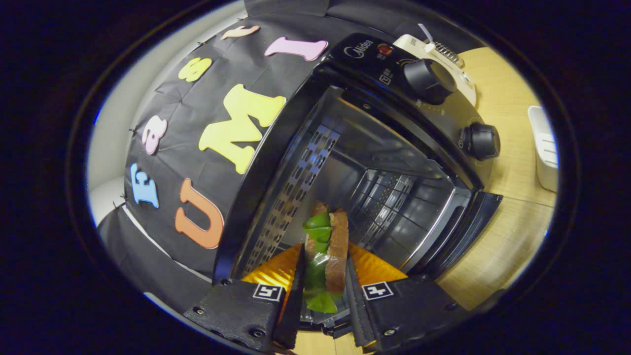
[request] Give the depth of the surface at (227, 155) relative to the camera.
[reply] Roughly 52.9 centimeters.
[request] How far is the surface at (189, 144) located from the surface at (249, 68)?
[reply] Roughly 45.4 centimeters.
[request] From where the camera stands, is the surface at (197, 241) or the surface at (249, 68) closer?
[reply] The surface at (249, 68).
[request] From the camera, how far is the surface at (189, 144)?
[reply] Roughly 50.5 centimeters.
